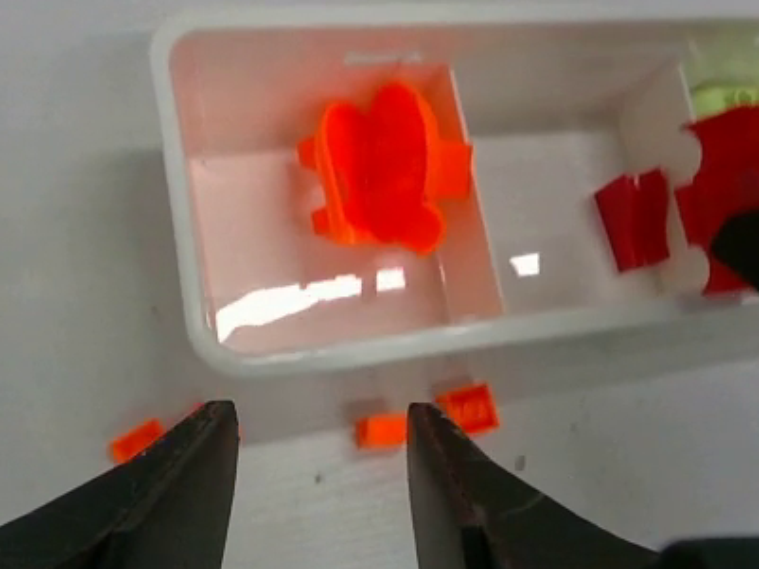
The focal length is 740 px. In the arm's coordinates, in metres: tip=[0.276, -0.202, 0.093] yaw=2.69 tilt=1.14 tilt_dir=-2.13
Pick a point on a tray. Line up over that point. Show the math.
Tray: pixel (176, 212)
Going straight down, the gripper lands at: (275, 455)
Offset right in the picture ≈ -0.033 m
Offset up in the picture ≈ 0.052 m
Picture right, in the arm's axes = (cos(yaw), sin(yaw)) = (cos(2.69), sin(2.69)) = (-0.900, 0.436)
Picture up, in the arm's axes = (-sin(yaw), cos(yaw)) = (-0.436, -0.900)
Move = offset right × picture right + offset up × picture up = -0.033 × (-0.900, 0.436) + 0.052 × (-0.436, -0.900) = (0.007, -0.061) m
Target = tip + move = (0.276, -0.202) + (0.007, -0.061) = (0.283, -0.263) m
Distance to move = √(0.007² + (-0.061)²) = 0.061 m
Lined up to begin with (within 0.02 m)? 0.061 ≥ 0.02, so no
